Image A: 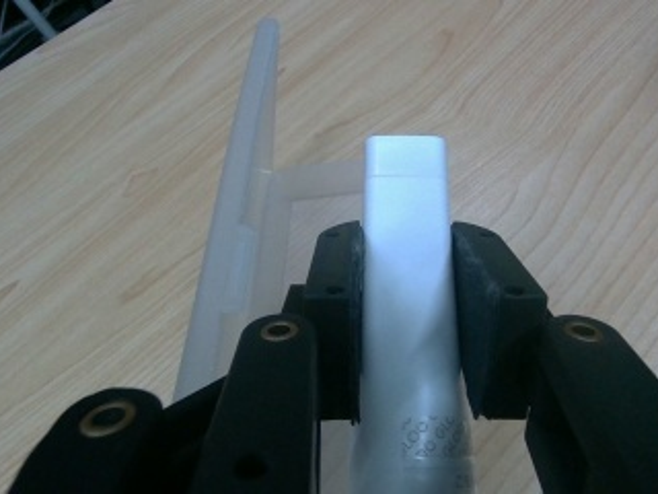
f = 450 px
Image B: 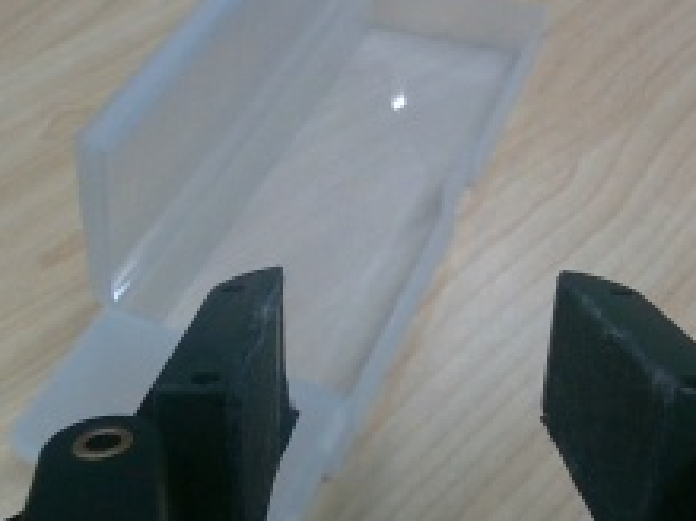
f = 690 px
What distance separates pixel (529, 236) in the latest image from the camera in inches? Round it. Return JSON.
{"result_in": 8}
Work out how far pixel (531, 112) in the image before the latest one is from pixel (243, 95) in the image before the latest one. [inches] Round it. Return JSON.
{"result_in": 6}
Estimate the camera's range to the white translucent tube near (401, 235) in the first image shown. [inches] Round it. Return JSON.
{"result_in": 4}
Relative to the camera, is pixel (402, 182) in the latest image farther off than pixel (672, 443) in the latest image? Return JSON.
{"result": true}
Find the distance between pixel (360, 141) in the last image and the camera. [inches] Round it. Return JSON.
{"result_in": 10}
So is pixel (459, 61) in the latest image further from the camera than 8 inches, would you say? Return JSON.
{"result": true}
